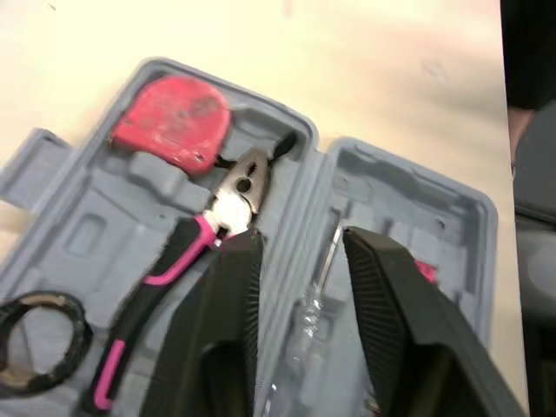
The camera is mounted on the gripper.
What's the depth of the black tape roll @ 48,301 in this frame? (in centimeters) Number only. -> 16.2
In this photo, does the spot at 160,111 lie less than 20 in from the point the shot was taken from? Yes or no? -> Yes
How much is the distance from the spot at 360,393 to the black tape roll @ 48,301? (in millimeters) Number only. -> 163
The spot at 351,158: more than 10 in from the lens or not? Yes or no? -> No
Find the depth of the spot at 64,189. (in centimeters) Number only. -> 18.1
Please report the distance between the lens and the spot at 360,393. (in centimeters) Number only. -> 17.6
